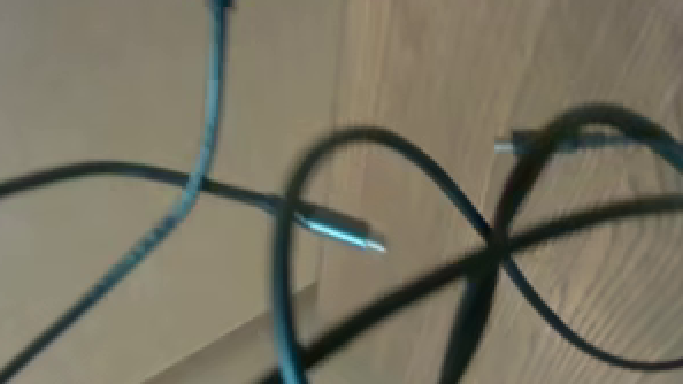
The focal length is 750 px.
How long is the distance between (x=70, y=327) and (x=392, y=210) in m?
0.290

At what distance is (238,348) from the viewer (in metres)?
0.864

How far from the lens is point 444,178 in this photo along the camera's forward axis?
0.563 m

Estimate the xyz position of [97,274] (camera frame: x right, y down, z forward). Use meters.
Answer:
(-0.194, 0.068, 0.610)

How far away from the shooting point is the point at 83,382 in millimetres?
703

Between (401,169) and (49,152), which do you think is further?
(401,169)

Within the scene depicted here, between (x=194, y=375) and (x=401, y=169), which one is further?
(x=194, y=375)

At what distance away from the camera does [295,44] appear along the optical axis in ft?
1.892

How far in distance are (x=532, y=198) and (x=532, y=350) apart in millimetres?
150

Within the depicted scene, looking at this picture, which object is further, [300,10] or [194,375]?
[194,375]

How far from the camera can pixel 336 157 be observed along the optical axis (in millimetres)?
705

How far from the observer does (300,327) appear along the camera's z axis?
929mm

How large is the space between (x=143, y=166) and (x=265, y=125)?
109 mm

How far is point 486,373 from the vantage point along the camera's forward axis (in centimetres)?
66.0

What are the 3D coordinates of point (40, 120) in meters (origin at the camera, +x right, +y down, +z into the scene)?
(-0.182, -0.042, 0.475)

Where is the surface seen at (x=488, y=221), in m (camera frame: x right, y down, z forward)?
(0.111, 0.023, 0.554)

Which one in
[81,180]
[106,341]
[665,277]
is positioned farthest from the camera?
[106,341]

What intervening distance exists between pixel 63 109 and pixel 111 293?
21.0cm

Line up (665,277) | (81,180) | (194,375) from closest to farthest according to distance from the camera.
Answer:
(665,277), (81,180), (194,375)

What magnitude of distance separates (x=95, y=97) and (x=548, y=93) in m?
0.282

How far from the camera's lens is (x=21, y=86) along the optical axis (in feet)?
1.479

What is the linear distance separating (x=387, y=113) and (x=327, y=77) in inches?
2.45

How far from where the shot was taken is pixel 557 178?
473 mm
